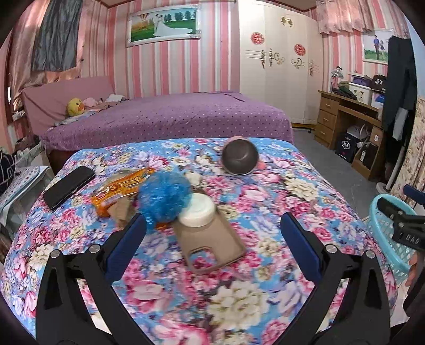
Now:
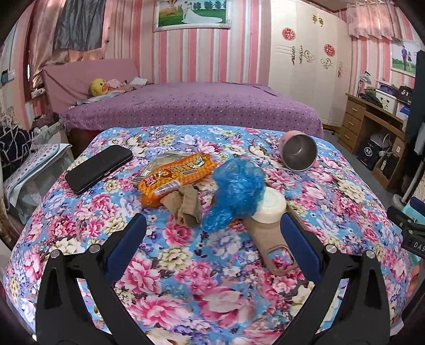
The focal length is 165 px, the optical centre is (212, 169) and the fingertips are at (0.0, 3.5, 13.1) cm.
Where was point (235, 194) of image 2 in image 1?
[152, 202]
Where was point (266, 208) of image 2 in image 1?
[192, 213]
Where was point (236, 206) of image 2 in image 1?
[154, 212]
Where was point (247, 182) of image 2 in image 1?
[161, 191]
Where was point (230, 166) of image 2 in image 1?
[153, 178]
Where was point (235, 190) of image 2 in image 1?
[152, 198]
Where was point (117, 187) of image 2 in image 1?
[81, 202]
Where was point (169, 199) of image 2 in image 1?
[113, 209]
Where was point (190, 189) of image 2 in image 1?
[124, 199]
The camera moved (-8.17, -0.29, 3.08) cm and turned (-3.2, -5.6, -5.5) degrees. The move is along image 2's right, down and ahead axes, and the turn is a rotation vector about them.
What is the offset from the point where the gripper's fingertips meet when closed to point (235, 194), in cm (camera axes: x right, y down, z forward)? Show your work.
Match in image 1: (152, 202)
Lens distortion: too large to triangulate
Estimated depth ≈ 16.7 cm
Right of the camera = (x - centre x) * depth / focal length = (235 - 212) * 16.7 / 165 = 2.3 cm
Down from the camera = (y - centre y) * depth / focal length = (194 - 169) * 16.7 / 165 = 2.5 cm
From the fingertips = (right, down, depth) - fingertips = (2.3, 2.5, 16.7) - (0.0, 3.5, 13.1) = (2.3, -1.0, 3.6) cm
If I closed now, would that point be between the fingertips? no
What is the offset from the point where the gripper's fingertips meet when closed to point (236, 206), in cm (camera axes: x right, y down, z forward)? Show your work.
Match in image 1: (154, 212)
Lens distortion: too large to triangulate
Estimated depth ≈ 16.6 cm
Right of the camera ≈ 2.5 cm
Down from the camera ≈ 3.9 cm
From the fingertips = (right, down, depth) - fingertips = (2.5, 3.9, 16.6) - (0.0, 3.5, 13.1) = (2.5, 0.4, 3.5) cm
If I closed now, would that point be between the fingertips? no
